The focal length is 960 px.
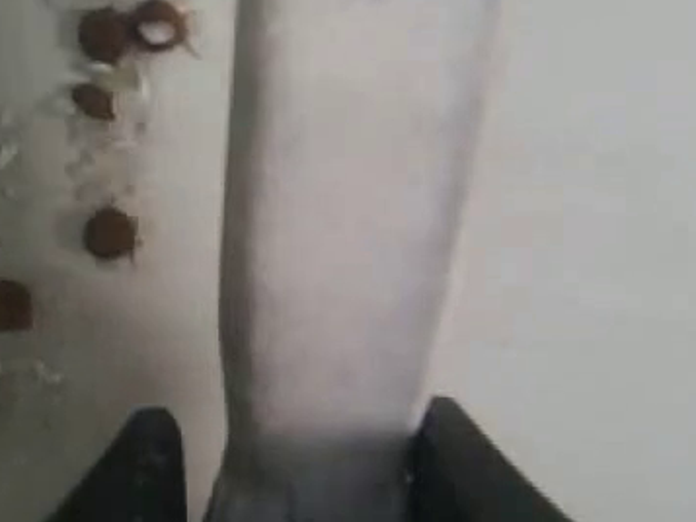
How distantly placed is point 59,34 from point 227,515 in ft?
0.239

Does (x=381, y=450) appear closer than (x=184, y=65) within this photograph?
Yes

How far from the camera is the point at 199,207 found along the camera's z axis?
145 mm

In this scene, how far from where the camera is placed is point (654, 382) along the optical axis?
0.518ft

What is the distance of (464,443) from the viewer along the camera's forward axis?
11.2 centimetres

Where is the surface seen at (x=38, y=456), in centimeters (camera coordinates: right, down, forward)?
(-5.0, 3.2, 15.4)

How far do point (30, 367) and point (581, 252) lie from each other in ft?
0.288

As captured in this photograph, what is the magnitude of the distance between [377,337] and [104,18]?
6.6 centimetres

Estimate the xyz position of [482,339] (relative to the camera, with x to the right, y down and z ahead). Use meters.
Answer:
(0.021, 0.012, 0.154)

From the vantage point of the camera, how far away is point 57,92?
13.9 cm

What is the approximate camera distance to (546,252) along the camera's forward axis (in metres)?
0.151

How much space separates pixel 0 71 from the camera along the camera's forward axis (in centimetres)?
13.7

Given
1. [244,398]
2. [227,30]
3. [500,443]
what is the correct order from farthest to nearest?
[500,443] > [227,30] > [244,398]

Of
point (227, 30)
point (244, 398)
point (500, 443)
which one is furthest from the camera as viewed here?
point (500, 443)

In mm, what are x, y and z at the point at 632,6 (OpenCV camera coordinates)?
(41, -37, 141)

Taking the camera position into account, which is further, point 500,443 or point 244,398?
point 500,443

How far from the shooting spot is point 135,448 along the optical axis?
0.364 ft

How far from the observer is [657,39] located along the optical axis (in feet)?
0.469

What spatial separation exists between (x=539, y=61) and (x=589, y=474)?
0.221 feet

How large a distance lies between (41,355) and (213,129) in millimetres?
45

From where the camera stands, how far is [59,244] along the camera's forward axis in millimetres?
145

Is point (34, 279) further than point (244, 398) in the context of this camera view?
Yes

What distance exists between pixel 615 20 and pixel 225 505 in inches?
3.45
